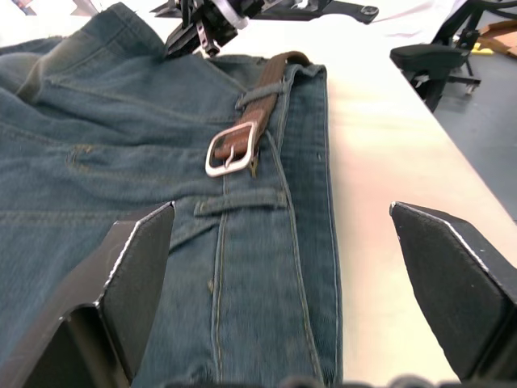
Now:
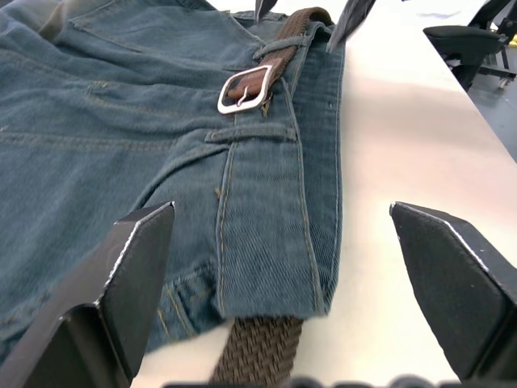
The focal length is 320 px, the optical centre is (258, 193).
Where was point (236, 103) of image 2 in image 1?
[223, 165]
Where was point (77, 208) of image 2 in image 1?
hidden
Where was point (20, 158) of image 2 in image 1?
[5, 242]
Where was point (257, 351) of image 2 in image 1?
out of view
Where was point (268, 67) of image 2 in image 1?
[252, 124]
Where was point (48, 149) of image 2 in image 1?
[34, 228]
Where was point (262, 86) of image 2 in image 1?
[248, 144]
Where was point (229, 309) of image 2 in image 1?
out of view
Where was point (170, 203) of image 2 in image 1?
on the gripper
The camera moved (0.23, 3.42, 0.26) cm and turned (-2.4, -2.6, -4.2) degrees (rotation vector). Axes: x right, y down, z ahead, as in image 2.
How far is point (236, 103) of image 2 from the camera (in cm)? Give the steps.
Match in image 1: (223, 165)
Lens distortion: small
Without the rotation = (223, 165) rotated by (2.4, 2.6, 4.2) degrees = (240, 150)
Shift in y = 150 − 103 = 47 px
Pixels from centre = 150 − 193 = -43 px
Depth = (focal length × move down − pixels from centre × move ahead) / shift = (320 × 3.42 − (-43) × 0.26) / 47 = (1094.4 − (-11.18)) / 47 = 1105.58 / 47 = 23.5 cm
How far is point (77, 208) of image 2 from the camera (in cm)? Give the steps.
Match in image 1: hidden, so can't triangulate
Depth ≈ 18.1 cm
